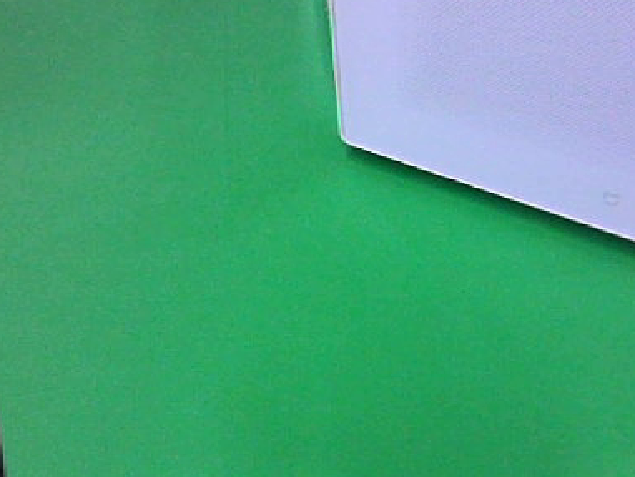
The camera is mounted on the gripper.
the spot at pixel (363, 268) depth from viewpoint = 19 inches.
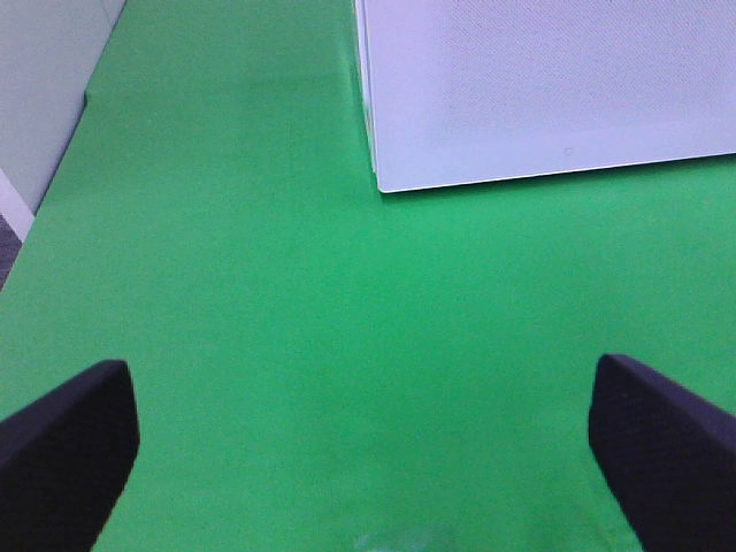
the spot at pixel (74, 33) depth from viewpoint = 29 inches.
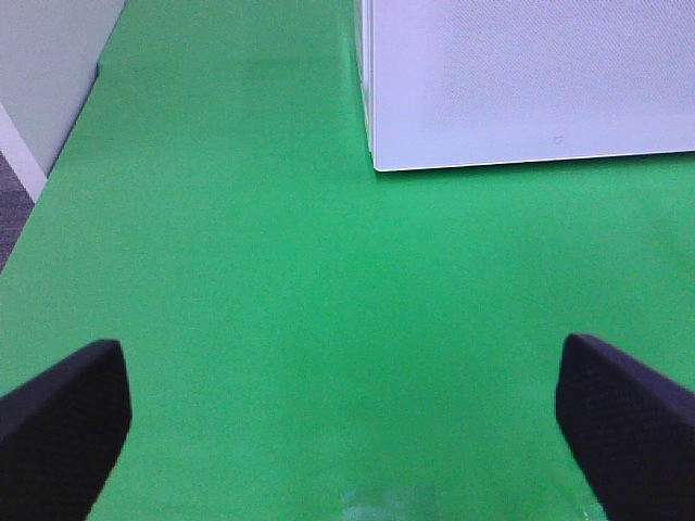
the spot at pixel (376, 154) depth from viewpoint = 21 inches.
